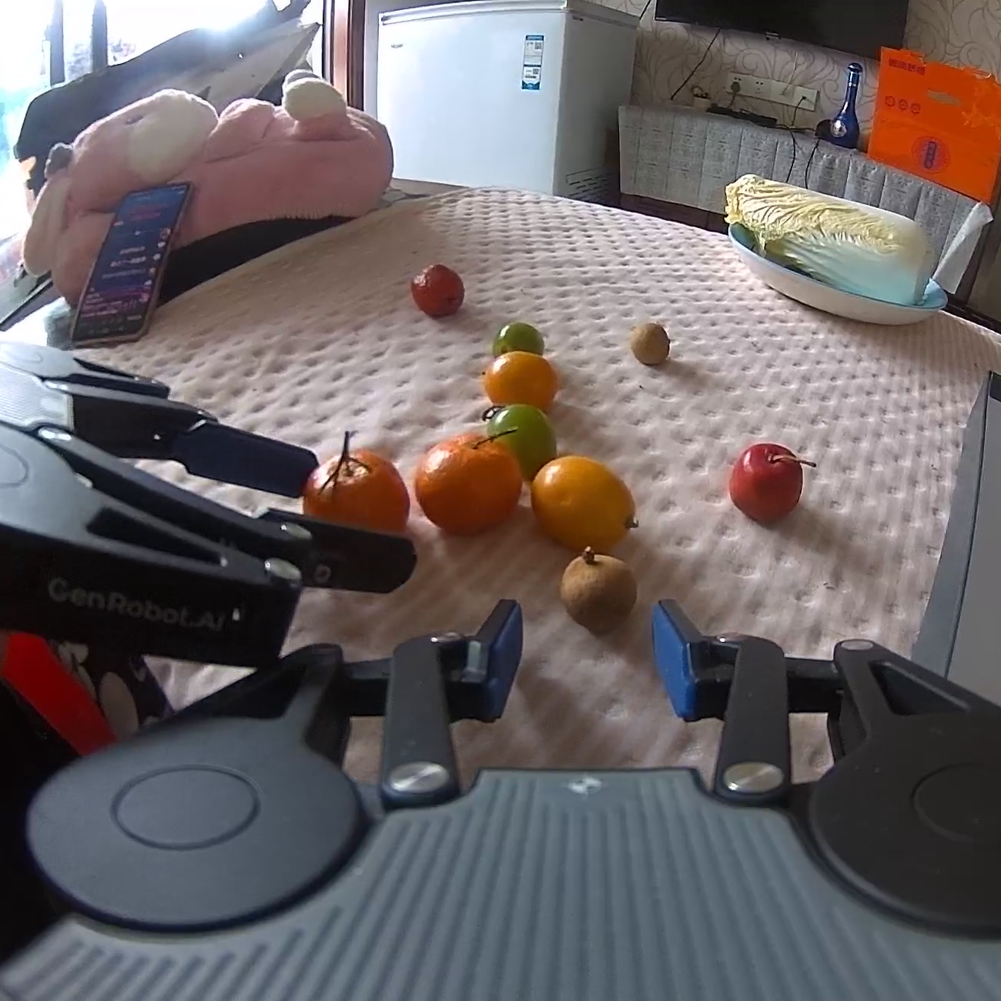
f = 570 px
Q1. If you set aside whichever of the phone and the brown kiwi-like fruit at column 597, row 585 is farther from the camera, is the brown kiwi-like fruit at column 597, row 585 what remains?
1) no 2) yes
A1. 2

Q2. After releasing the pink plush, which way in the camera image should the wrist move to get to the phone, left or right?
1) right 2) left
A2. 2

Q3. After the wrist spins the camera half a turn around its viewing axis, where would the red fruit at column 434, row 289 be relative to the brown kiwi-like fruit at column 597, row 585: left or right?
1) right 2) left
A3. 1

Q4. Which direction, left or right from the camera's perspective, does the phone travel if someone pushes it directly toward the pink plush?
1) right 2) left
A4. 1

